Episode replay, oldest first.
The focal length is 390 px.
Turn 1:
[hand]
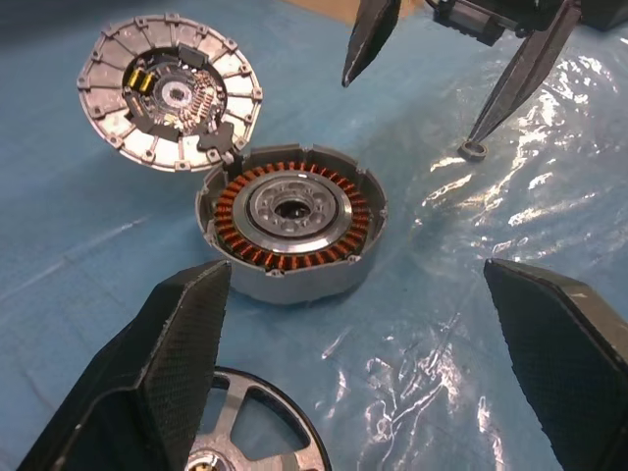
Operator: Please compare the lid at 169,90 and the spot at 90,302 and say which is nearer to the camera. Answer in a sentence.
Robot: Checking the lid at 169,90 against the spot at 90,302, the one with less depth is the spot at 90,302.
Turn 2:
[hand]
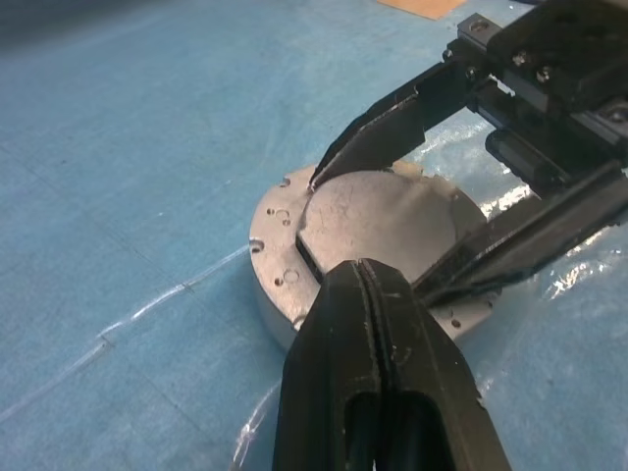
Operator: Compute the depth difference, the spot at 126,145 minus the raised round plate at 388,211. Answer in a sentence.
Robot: With the raised round plate at 388,211 set to zero depth, the spot at 126,145 sits at 90 millimeters.
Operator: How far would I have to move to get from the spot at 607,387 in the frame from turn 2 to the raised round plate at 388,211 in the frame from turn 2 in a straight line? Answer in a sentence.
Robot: The direct distance between the spot at 607,387 in the frame from turn 2 and the raised round plate at 388,211 in the frame from turn 2 works out to 109 millimeters.
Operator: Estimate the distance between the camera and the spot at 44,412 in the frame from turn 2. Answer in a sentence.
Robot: The spot at 44,412 in the frame from turn 2 lies at roughly 134 millimeters from the camera.
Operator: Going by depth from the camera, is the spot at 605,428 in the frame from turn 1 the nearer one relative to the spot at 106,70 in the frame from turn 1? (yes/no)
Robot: Yes.
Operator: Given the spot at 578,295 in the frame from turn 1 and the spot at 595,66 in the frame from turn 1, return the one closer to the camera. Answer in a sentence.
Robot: For the spot at 578,295 in the frame from turn 1 versus the spot at 595,66 in the frame from turn 1, closer to the camera is the spot at 578,295 in the frame from turn 1.
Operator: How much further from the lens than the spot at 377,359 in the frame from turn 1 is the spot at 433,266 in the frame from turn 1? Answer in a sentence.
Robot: The spot at 433,266 in the frame from turn 1 sits deeper in the scene than the spot at 377,359 in the frame from turn 1, by 38 millimeters.
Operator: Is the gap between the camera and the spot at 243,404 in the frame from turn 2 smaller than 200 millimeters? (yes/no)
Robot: Yes.
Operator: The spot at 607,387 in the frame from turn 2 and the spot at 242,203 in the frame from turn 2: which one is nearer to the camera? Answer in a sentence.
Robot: Of the spot at 607,387 in the frame from turn 2 and the spot at 242,203 in the frame from turn 2, the shallower in depth is the spot at 607,387 in the frame from turn 2.
